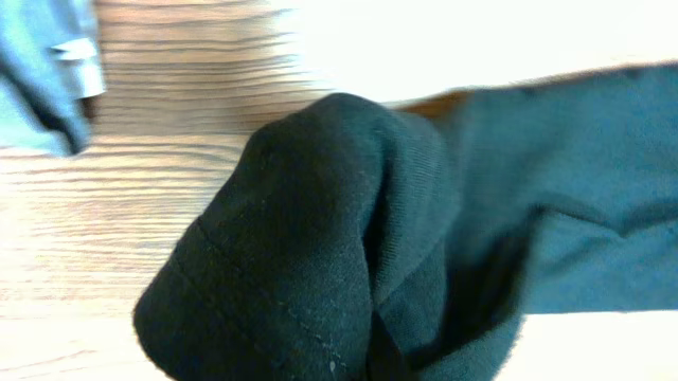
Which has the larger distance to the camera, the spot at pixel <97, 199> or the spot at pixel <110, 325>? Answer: The spot at pixel <110, 325>
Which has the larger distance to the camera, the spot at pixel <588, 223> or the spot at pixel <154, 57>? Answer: The spot at pixel <588, 223>
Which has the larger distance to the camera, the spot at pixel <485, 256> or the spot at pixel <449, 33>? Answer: The spot at pixel <485, 256>
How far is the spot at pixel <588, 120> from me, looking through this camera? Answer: 221 mm
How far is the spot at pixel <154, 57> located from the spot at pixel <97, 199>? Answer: 95 mm
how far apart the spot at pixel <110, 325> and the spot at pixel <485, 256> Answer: 277 mm
